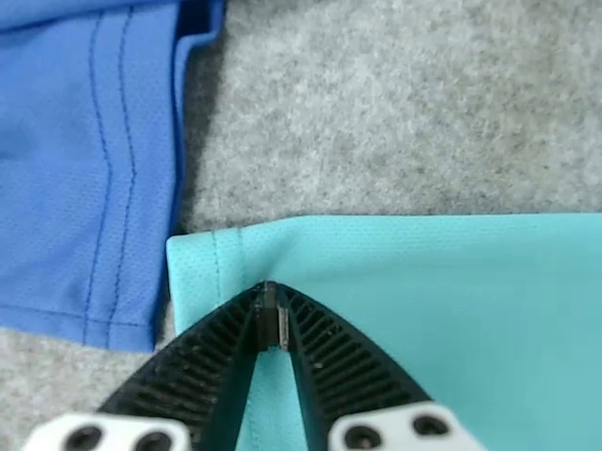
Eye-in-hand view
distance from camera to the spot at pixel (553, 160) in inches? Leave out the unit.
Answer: 4.7
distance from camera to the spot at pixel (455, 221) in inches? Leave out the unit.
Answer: 4.6
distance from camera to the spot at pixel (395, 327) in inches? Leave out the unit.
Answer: 4.8
